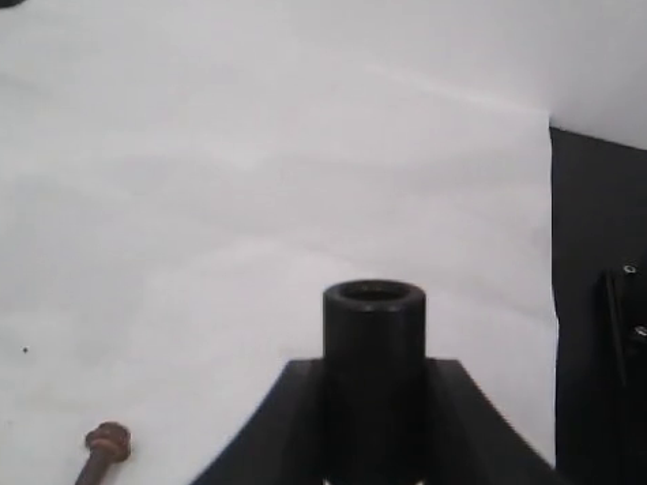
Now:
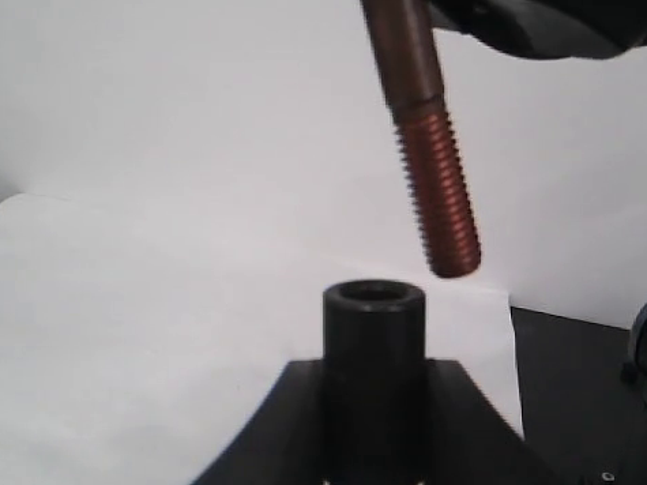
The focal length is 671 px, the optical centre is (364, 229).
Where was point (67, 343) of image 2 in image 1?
[115, 119]
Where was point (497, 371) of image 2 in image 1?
[530, 178]
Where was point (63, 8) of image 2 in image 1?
out of view
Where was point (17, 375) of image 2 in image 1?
[69, 141]
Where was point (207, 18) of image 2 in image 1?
out of view
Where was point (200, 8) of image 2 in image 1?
out of view
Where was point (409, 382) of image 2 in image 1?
on the gripper
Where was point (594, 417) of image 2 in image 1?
[620, 224]
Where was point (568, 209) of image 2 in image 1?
[622, 22]
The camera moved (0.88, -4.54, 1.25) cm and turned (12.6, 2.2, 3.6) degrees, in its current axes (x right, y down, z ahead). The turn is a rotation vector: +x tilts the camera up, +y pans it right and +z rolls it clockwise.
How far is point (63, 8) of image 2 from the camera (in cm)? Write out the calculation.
Match in image 1: out of view, so can't triangulate
Estimated depth: about 72.4 cm
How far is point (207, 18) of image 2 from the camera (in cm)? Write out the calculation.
Match in image 1: out of view, so can't triangulate
Estimated depth: about 69.3 cm
